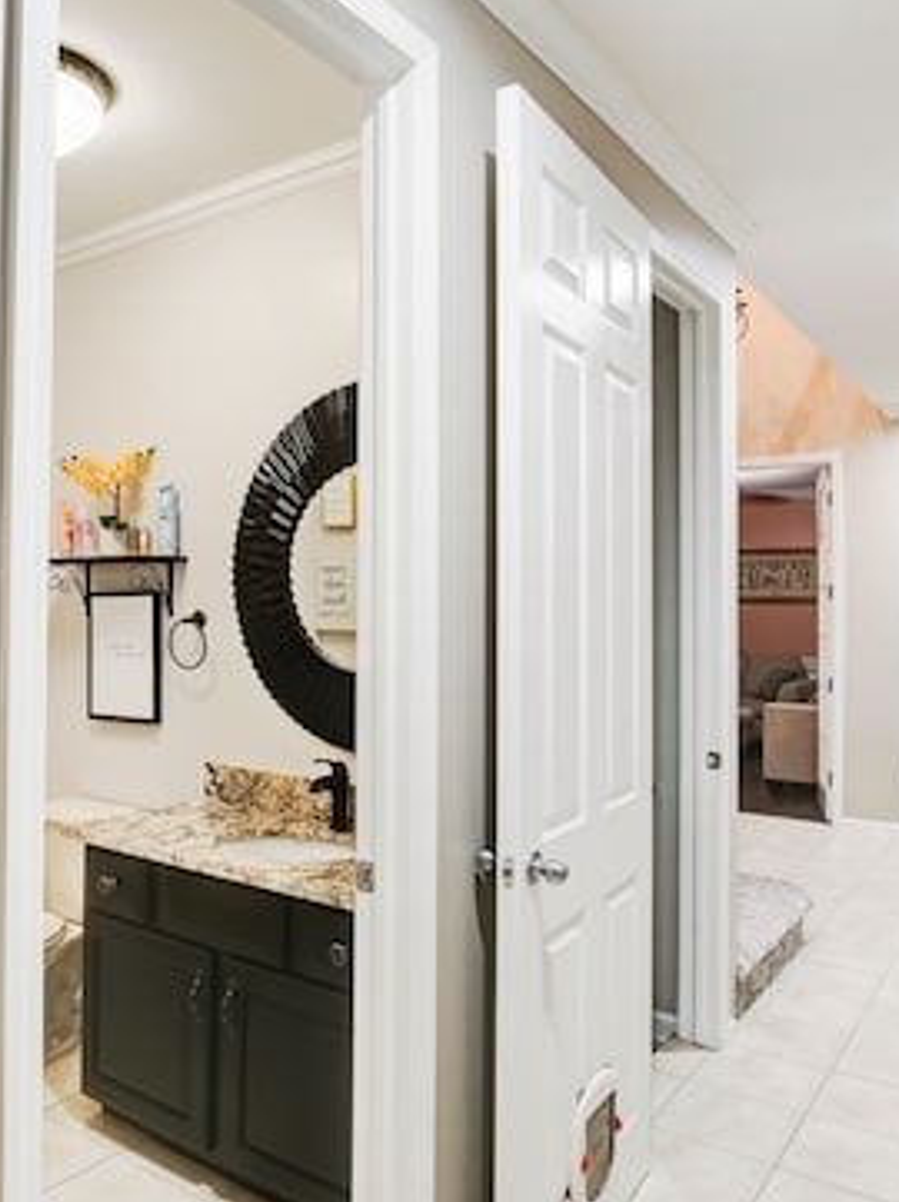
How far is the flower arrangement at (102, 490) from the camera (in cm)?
324.6
